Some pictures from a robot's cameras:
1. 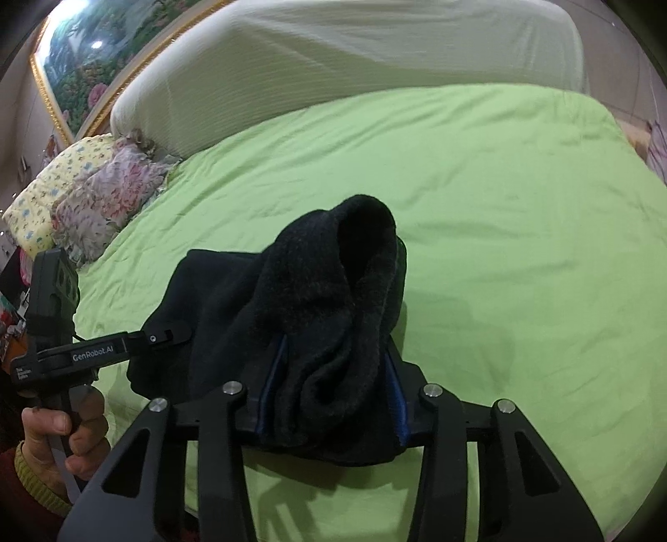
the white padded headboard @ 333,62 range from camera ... 37.1 centimetres
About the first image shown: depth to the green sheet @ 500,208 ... 18.5 centimetres
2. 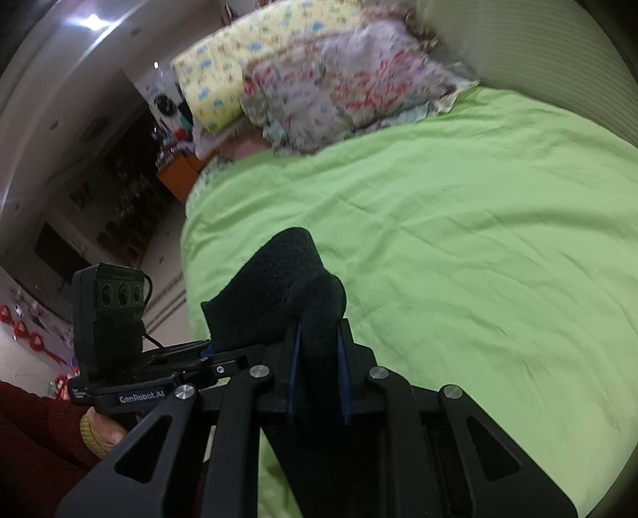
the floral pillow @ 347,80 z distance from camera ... 34.6 centimetres
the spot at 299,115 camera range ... 40.4 centimetres
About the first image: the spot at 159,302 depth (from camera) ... 28.1 centimetres
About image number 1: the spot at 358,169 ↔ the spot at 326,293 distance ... 25.7 centimetres
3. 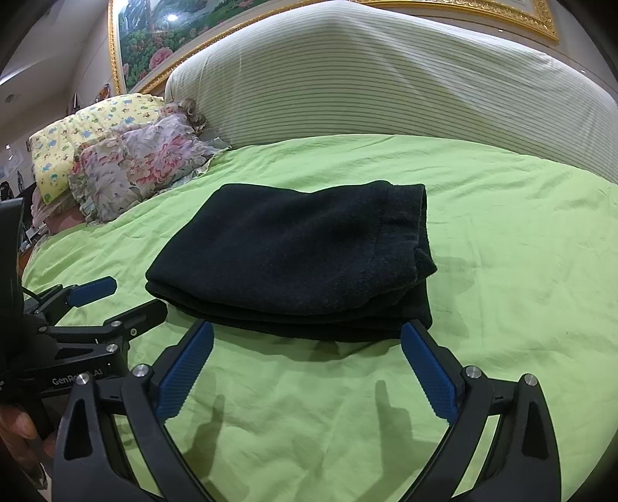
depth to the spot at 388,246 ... 14.2 centimetres
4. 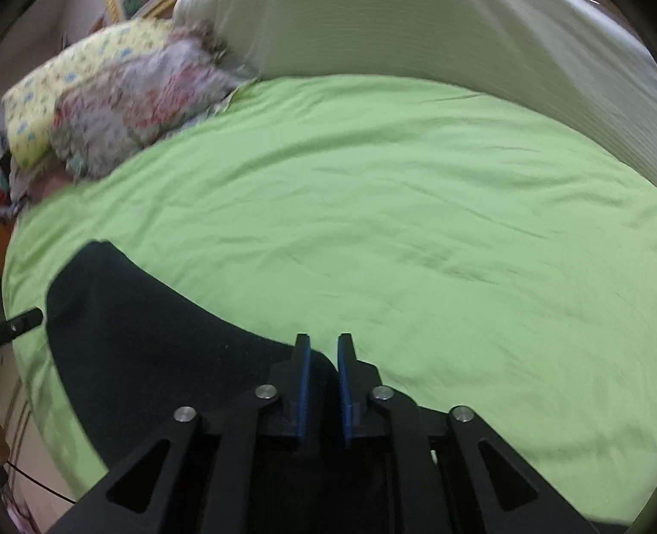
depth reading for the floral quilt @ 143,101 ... 33.7 centimetres
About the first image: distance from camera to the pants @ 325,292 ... 10.1 centimetres
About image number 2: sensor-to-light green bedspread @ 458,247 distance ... 20.5 centimetres
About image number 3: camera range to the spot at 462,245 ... 19.7 centimetres
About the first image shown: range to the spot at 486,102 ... 29.9 centimetres
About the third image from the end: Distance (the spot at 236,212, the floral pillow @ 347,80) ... 31.7 centimetres
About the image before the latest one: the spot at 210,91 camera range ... 46.3 centimetres
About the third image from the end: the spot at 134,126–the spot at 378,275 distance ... 387.4 centimetres
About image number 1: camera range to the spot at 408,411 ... 6.9 centimetres
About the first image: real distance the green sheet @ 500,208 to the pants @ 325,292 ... 18.5 centimetres
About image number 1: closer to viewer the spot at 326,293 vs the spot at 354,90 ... the spot at 326,293
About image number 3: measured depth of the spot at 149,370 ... 6.6 centimetres
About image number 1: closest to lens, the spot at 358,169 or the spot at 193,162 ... the spot at 358,169
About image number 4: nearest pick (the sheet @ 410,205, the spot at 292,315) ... the spot at 292,315
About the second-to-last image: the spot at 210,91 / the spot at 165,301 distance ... 54.9 centimetres
